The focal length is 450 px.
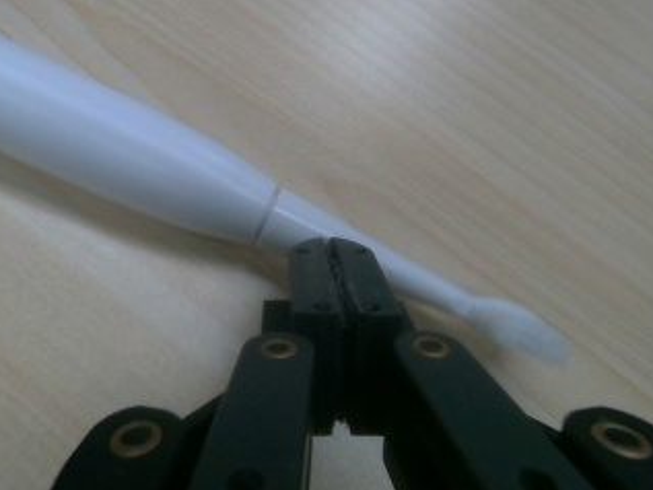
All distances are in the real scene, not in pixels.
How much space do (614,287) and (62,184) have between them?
182mm

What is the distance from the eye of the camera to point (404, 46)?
0.572 ft

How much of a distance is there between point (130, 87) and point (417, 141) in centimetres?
9.5

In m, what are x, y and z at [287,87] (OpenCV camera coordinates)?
(-0.013, -0.053, 0.149)

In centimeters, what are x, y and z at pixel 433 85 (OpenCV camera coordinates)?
(4.0, -6.0, 17.2)

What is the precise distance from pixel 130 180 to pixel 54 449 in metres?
0.064

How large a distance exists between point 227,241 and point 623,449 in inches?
3.16

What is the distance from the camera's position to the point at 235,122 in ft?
0.450

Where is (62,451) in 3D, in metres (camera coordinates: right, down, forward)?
(-0.058, 0.046, 0.093)

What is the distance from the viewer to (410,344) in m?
0.072

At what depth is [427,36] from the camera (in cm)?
18.1

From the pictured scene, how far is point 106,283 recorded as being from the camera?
0.358 ft

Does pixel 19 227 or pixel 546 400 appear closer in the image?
pixel 19 227

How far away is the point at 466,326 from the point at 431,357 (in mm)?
59

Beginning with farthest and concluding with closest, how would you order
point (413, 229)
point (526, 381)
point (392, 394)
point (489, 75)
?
point (489, 75) → point (413, 229) → point (526, 381) → point (392, 394)

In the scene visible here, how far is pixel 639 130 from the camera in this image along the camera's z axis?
8.03 inches

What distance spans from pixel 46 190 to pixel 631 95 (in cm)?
23.7

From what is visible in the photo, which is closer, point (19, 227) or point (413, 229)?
point (19, 227)

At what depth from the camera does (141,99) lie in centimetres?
12.9

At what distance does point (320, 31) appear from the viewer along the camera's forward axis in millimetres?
163

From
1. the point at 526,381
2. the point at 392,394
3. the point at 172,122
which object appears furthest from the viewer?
the point at 526,381

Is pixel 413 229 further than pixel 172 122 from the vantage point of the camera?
Yes

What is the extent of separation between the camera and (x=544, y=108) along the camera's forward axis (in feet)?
0.618
